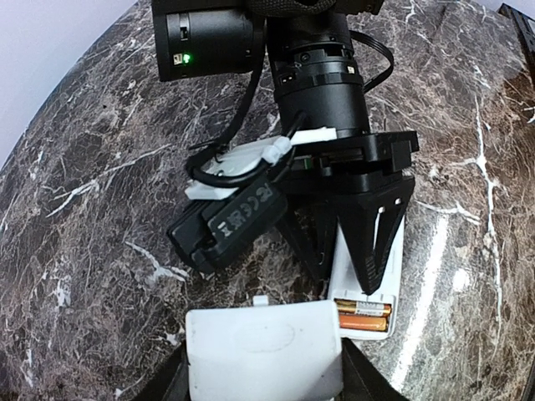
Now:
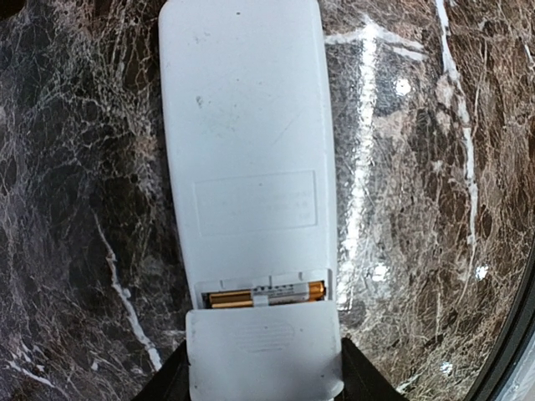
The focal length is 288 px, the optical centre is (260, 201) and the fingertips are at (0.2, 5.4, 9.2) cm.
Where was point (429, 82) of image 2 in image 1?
[480, 235]
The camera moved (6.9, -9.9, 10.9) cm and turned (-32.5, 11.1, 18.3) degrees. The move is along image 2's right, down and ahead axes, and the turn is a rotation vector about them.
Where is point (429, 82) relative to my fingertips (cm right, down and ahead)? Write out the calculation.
Match in image 1: (480, 235)
Lens distortion: too large to triangulate
Depth ≈ 10.1 cm
Right of the camera ≈ 7.2 cm
Down from the camera ≈ -5.1 cm
Offset = (right, down, depth) - fingertips = (7.2, -5.1, 10.1) - (0.2, 5.4, 9.2) = (7.0, -10.5, 0.9) cm
Would the fingertips close on that exact spot? no
